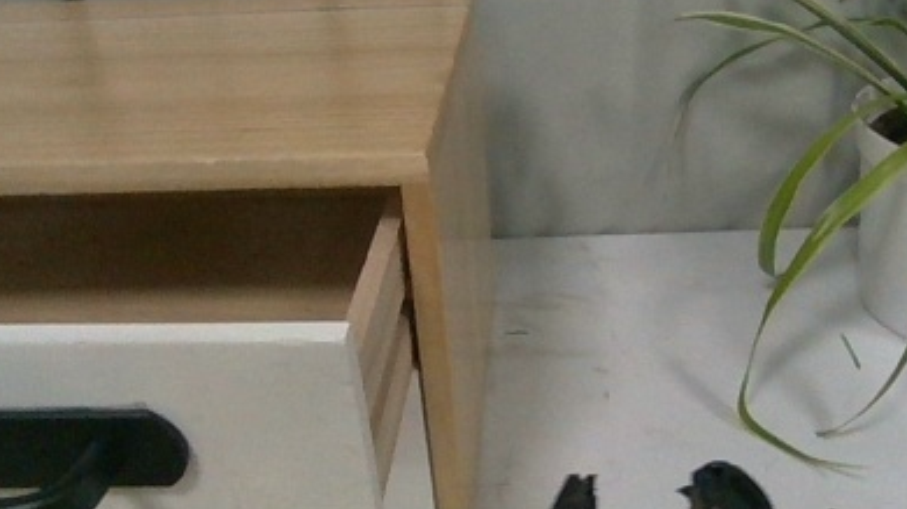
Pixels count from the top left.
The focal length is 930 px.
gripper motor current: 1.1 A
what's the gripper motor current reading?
the gripper motor current is 1.1 A.

How far is the drawer at [259, 424] from my fingertips? Roughly is fine. Use a full sentence.
The drawer at [259, 424] sits 7 inches from the gripper's fingertips.

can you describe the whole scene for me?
a light wooden cabinet with a white-fronted drawer pulled out is on the left, and the drawer has a dark handle. on the right there's a plant with long thin green leaves in a white pot, with a pale grey backdrop behind. two dark tips poke in at the bottom edge.

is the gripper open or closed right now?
it looks open, with a gap between the two dark tips at the bottom edge.

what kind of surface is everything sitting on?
a white, slightly marked tabletop

